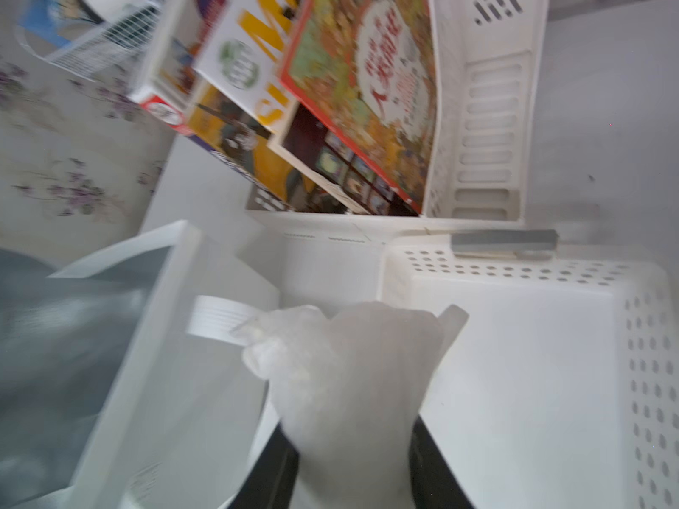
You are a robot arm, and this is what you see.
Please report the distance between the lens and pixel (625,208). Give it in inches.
Approximately 10.7 in.
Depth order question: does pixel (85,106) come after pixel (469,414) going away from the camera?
yep
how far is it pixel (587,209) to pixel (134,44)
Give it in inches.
Looks like 23.4 in.
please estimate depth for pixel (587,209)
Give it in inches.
Depth: 11.2 in.
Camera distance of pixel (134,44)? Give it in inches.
Estimated at 15.7 in.
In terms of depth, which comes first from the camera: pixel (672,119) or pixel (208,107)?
Pixel (208,107) is closest.
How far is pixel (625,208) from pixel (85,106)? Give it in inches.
About 35.6 in, straight-line.
